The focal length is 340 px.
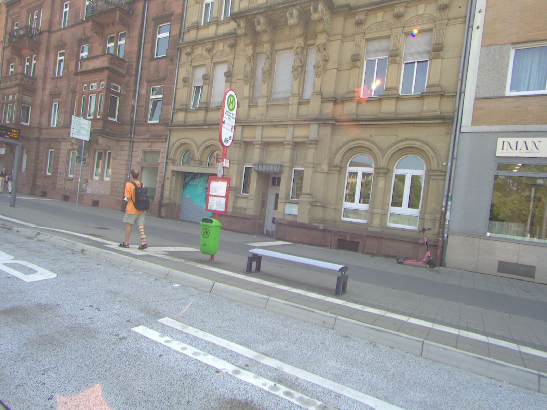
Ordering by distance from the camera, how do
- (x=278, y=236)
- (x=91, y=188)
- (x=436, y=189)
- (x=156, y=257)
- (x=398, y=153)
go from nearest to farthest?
(x=156, y=257)
(x=436, y=189)
(x=398, y=153)
(x=278, y=236)
(x=91, y=188)

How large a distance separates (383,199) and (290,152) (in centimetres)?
413

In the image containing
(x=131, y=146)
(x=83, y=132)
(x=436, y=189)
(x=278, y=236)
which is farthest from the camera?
(x=131, y=146)

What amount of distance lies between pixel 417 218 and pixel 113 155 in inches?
666

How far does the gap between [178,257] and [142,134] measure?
14.3 m

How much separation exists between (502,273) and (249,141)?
1053 cm

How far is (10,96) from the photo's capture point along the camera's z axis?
1007 inches

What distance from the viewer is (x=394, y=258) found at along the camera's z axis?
12.0m

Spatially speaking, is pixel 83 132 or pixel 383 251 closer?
pixel 383 251

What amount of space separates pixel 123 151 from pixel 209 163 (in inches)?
239

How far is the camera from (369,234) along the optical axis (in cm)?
1242

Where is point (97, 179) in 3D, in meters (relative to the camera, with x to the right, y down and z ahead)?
(-11.26, -1.58, 21.29)

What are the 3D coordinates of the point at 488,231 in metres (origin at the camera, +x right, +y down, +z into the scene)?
(6.77, 0.80, 10.86)

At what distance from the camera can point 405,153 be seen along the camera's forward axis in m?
12.5

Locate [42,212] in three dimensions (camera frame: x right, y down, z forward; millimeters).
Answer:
(-10074, 325, 14384)

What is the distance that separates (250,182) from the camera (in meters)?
16.2

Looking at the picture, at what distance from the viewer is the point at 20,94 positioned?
24715 millimetres

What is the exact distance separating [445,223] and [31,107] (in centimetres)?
2915

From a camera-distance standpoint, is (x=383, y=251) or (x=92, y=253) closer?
(x=92, y=253)

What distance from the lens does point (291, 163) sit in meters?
14.2

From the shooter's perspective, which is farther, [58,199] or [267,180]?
[58,199]

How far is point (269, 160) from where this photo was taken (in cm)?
1509

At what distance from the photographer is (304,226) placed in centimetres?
1337
